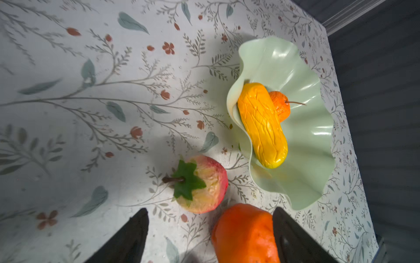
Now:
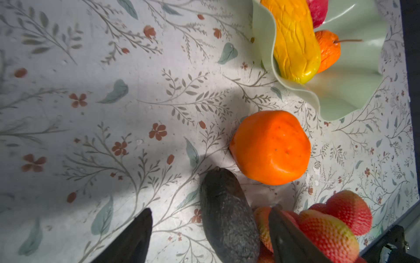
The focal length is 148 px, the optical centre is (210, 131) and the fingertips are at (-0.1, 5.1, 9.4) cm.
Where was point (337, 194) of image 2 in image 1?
out of view
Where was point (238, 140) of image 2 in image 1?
[220, 241]
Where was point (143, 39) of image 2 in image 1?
[129, 140]
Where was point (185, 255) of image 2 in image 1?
out of view
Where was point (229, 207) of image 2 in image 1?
out of view
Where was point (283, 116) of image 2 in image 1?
[262, 219]
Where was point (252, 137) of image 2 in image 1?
[234, 244]
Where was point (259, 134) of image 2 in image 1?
[241, 244]
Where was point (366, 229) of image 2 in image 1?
out of view
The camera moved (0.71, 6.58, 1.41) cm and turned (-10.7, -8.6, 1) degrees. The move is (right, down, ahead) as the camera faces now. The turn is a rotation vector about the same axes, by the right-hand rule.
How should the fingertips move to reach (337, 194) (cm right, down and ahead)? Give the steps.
Same point in image 1: out of view, so can't triangulate
Depth by eye ≈ 16.6 cm
Right of the camera ≈ 14.3 cm
Down from the camera ≈ 6.7 cm
From the fingertips = (right, down, depth) − fingertips = (14.3, 6.7, 16.6) − (-0.1, 5.1, 9.4) = (14.4, 1.6, 7.2) cm
Would the fingertips close on that exact spot? no
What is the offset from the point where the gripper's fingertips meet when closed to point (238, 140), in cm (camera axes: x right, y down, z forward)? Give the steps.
Same point in image 1: (220, 241)
Lens distortion: small, but non-square pixels can throw off triangulation
Depth by eye ≈ 14.7 cm
Right of the camera = (x − centre x) × depth / focal length = (238 − 210) × 14.7 / 148 = 2.8 cm
Down from the camera = (y − centre y) × depth / focal length = (140 − 131) × 14.7 / 148 = 0.9 cm
From the fingertips = (right, down, depth) − fingertips = (2.8, 0.9, 14.7) − (-0.1, 5.1, 9.4) = (2.9, -4.2, 5.3) cm
Would the fingertips close on that exact spot? no
